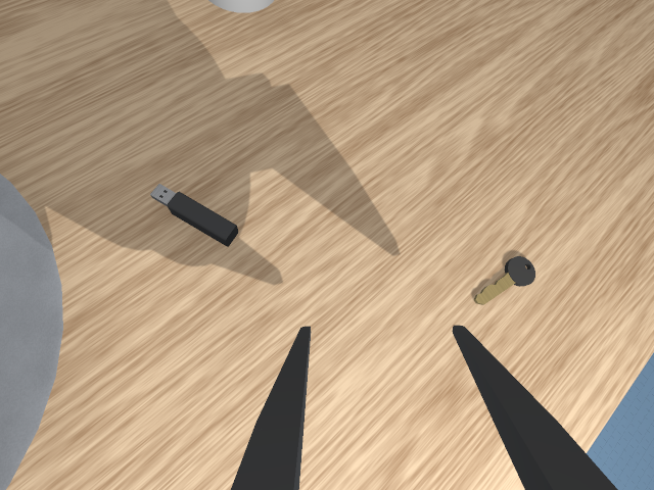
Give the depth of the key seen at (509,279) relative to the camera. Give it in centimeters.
approximately 22.1 centimeters
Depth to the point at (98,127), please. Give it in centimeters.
approximately 21.2 centimeters
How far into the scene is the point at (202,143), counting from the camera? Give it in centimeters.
approximately 21.9 centimeters
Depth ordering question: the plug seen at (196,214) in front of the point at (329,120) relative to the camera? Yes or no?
yes
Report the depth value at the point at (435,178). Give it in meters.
approximately 0.238 meters
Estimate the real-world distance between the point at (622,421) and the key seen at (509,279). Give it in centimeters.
approximately 123.5 centimeters
